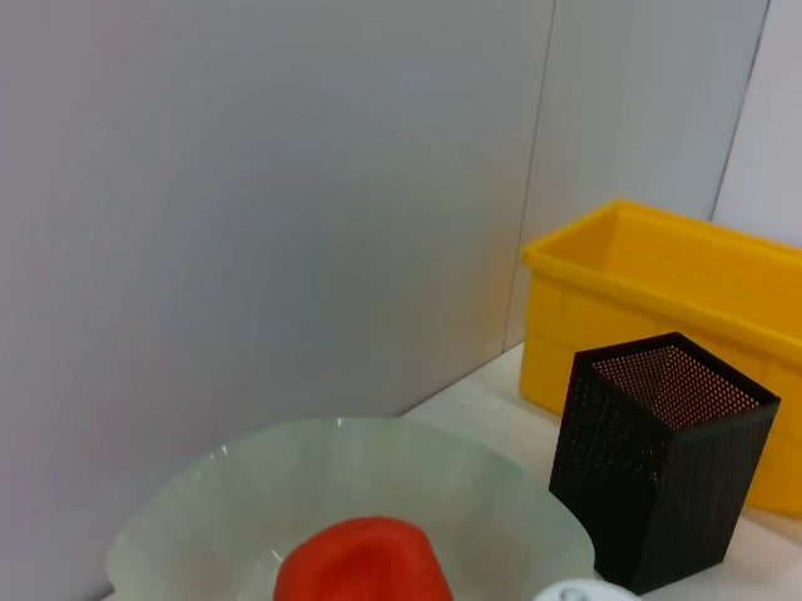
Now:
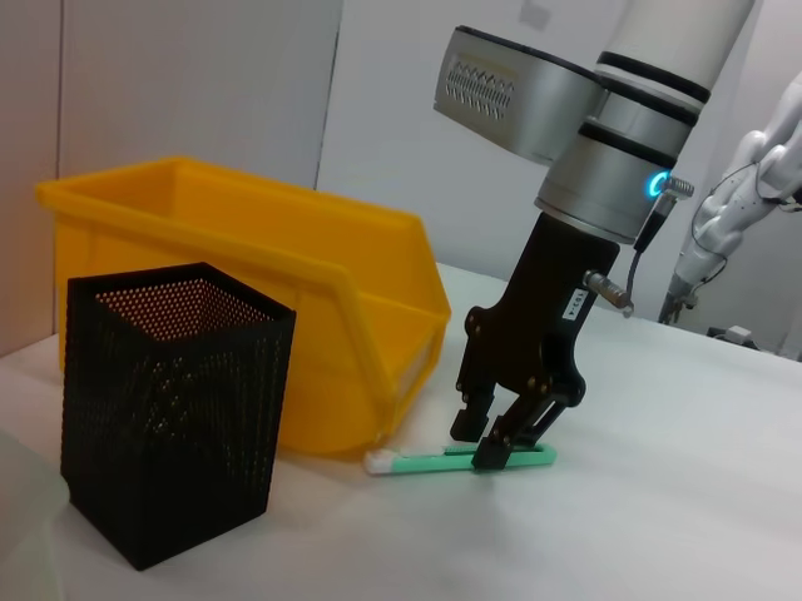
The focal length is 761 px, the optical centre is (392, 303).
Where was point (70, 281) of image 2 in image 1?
[577, 353]
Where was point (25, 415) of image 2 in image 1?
[500, 433]
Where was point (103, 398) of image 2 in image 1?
[603, 456]
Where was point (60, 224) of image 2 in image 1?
[538, 280]
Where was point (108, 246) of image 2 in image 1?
[578, 301]
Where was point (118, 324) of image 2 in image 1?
[628, 404]
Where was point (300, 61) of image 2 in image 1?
[722, 74]
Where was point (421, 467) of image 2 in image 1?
out of view
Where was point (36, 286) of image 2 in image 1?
[497, 316]
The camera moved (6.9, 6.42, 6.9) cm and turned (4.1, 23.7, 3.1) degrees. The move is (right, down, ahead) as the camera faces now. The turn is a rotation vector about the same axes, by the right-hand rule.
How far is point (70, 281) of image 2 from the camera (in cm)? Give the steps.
Match in image 1: (577, 353)
Lens distortion: small
With the camera's turn undone = (577, 353) rotated by (-4.1, -23.7, -3.1) degrees = (261, 406)
Shift in x = 261 - 70 = 191 px
Pixels from centre = 261 - 392 = -131 px
Depth = (focal length · move right - pixels from centre · move ahead) / shift = (761 · 6.9 - (-131) · 6.9) / 191 = (5250.9 - (-903.9)) / 191 = 6154.8 / 191 = 32.2 cm
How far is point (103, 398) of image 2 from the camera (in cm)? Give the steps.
Match in image 1: (603, 456)
Lens distortion: small
With the camera's turn undone = (603, 456) rotated by (-4.1, -23.7, -3.1) degrees = (292, 506)
Shift in x = 292 - 103 = 189 px
Pixels from centre = 292 - 392 = -100 px
Depth = (focal length · move right - pixels from centre · move ahead) / shift = (761 · 6.9 - (-100) · 6.9) / 189 = (5250.9 - (-690)) / 189 = 5940.9 / 189 = 31.4 cm
